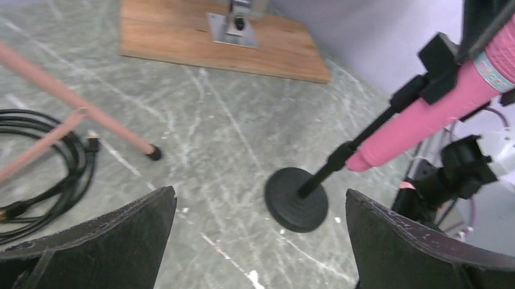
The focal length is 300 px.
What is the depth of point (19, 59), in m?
0.212
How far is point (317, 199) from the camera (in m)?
0.478
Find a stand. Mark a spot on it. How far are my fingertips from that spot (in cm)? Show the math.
Where the fingertips would meet: at (258, 194), depth ≈ 14.9 cm
Stand: at (183, 29), depth ≈ 58.5 cm
Ahead = object depth − fingertip depth = 58.5 − 14.9 = 43.6 cm
Right of the fingertips ≈ -16.7 cm
Down from the fingertips ≈ -27.6 cm
Distance = √(ahead² + right² + down²) = √(43.6² + (-16.7)² + (-27.6)²) = 54.2 cm
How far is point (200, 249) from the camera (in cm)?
37.7
